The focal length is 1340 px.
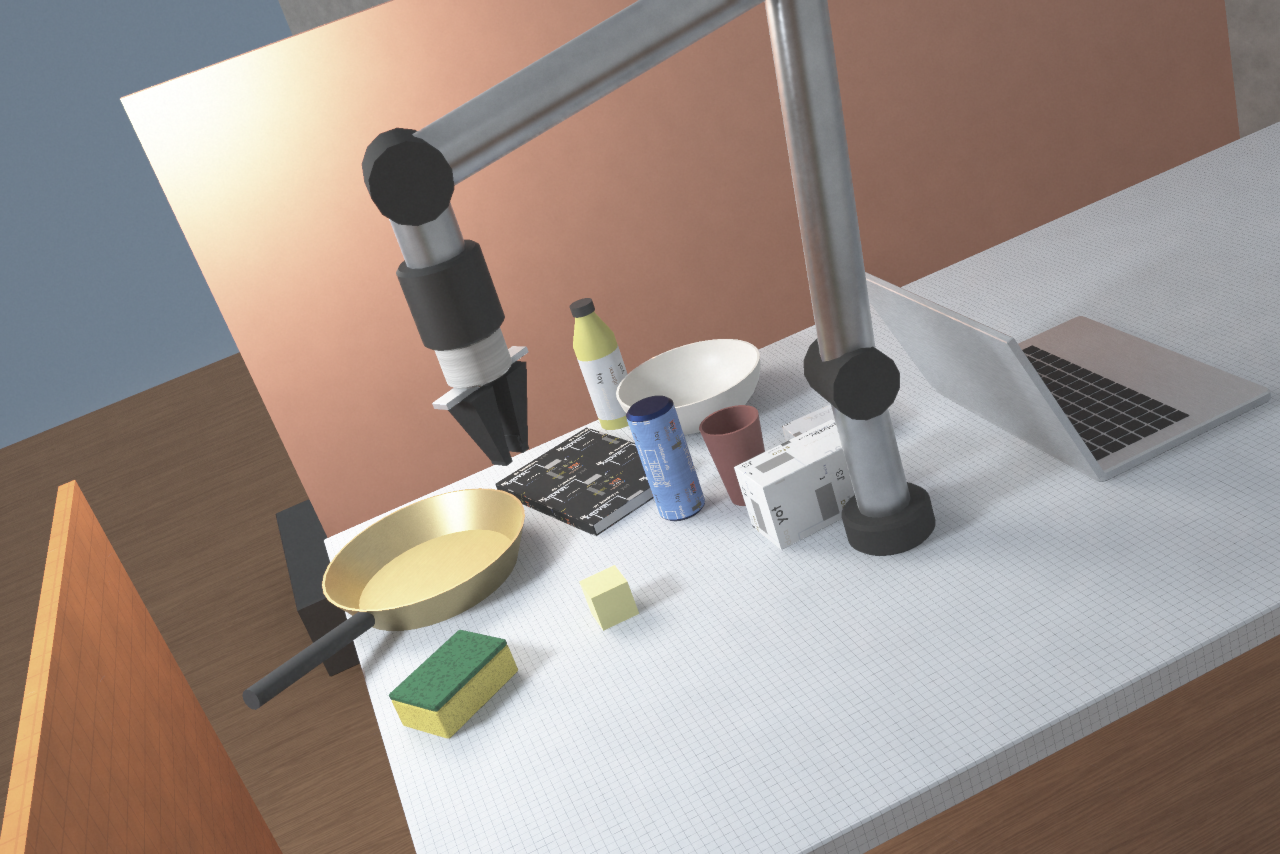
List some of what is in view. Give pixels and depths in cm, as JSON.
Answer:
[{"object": "can", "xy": [665, 458], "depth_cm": 143.4}, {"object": "pan", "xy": [411, 572], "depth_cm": 154.6}]

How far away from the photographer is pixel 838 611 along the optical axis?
1236 millimetres

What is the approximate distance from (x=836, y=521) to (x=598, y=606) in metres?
0.261

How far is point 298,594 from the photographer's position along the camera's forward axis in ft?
10.472

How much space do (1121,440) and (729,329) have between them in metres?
0.865

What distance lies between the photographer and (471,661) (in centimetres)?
127.4

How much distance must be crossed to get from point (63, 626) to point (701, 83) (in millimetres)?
1165

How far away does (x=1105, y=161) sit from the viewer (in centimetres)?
223.3

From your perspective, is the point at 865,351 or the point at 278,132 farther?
the point at 278,132

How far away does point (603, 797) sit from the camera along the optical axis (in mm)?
1106

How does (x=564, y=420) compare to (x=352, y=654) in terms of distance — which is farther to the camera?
(x=352, y=654)

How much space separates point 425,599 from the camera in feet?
4.576

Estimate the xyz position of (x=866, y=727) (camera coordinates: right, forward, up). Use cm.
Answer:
(18.3, 108.5, -24.3)

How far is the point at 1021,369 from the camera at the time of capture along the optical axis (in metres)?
1.223

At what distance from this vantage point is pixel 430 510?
160.8cm

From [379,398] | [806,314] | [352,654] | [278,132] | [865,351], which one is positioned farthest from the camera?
[352,654]

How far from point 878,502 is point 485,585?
43.3 centimetres

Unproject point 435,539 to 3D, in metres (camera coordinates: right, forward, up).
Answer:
(-0.245, 1.601, -0.135)
